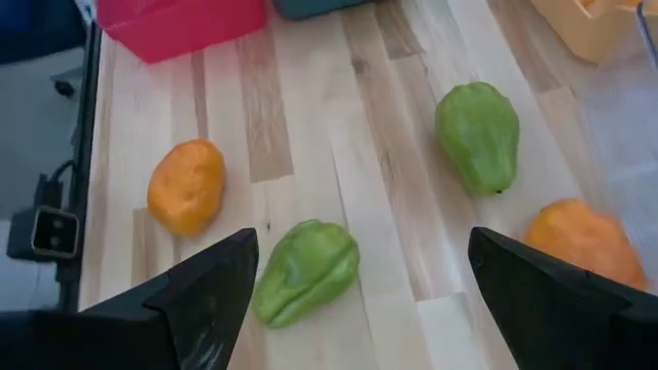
Q: Splitting the image with a vertical line between the orange fruit near <186, 185> and the green squash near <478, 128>, is the green squash in the right or left part?
A: Right.
Q: After the green squash and the orange fruit near <186, 185> trade places, the orange fruit near <186, 185> ends up on which side of where it started in the image, left or right?
A: Right.
Q: In a y-up frame laid over the photo, is the y component of the offset vector from the green squash toward the orange fruit near <186, 185> positive or negative?
A: Negative.
